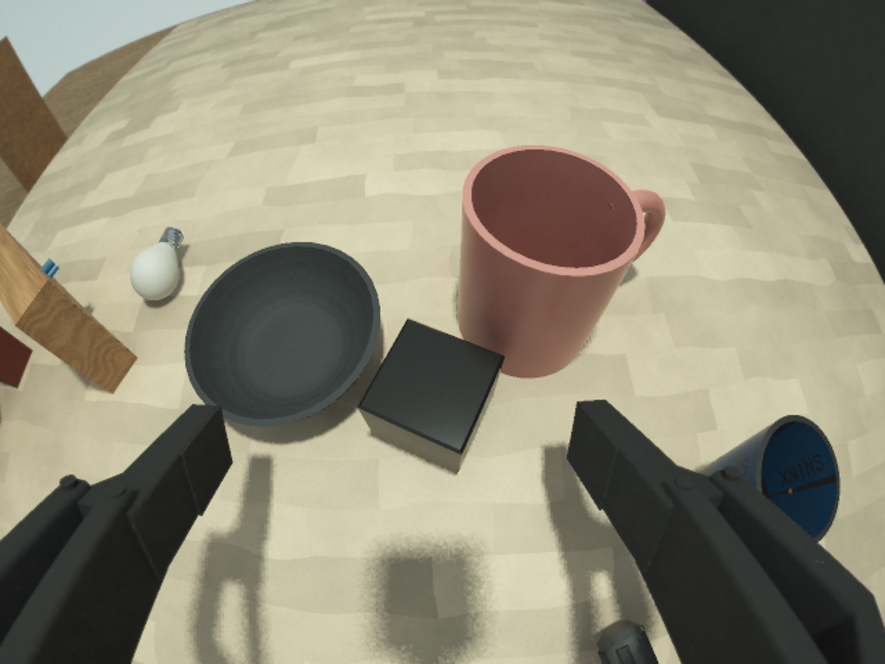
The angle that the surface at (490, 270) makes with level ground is 90 degrees.
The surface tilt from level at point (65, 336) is 90 degrees.
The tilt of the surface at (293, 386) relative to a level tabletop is 1 degree.
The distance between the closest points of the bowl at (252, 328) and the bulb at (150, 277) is 0.04 m.
